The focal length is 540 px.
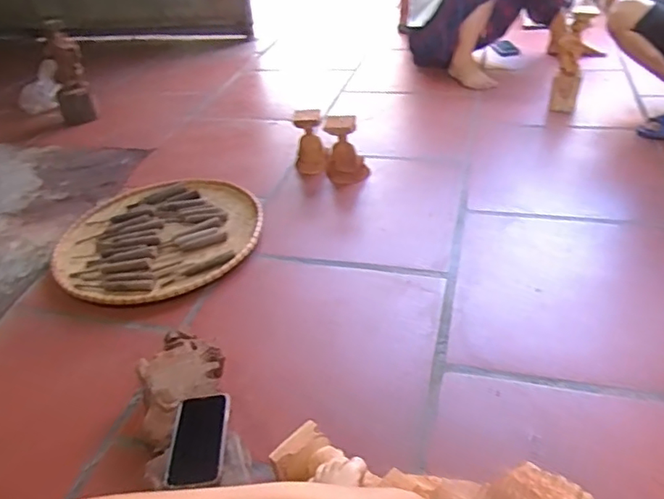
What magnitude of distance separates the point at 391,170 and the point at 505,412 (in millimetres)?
843

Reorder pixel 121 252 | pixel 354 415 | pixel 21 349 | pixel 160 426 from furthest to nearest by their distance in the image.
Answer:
pixel 121 252 > pixel 21 349 > pixel 354 415 > pixel 160 426

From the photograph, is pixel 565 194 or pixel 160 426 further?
pixel 565 194

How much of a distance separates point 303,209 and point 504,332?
2.034 feet

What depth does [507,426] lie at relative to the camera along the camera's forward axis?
2.835 ft

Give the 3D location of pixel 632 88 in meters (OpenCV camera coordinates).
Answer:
(1.000, -0.535, 1.801)

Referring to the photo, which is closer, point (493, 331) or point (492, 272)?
point (493, 331)

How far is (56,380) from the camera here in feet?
3.412

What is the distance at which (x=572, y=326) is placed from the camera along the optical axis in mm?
1010

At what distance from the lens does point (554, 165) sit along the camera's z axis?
4.970ft

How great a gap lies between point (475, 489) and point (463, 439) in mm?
176

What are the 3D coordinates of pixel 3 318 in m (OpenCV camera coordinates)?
(-0.700, 0.147, 1.152)

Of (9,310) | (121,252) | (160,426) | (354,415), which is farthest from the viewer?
(121,252)

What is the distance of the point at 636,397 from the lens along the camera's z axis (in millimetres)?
888

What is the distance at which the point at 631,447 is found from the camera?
2.676 ft

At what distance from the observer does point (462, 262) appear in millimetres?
1186

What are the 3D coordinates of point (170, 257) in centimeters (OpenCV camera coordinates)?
(-38.0, 1.8, 127.5)

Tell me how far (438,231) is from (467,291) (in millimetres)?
230

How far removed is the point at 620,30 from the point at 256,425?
136.6 cm

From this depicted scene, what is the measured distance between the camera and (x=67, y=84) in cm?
190.1

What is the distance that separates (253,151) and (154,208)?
0.484 m

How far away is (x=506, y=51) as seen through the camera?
219.3cm

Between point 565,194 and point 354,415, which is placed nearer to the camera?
point 354,415
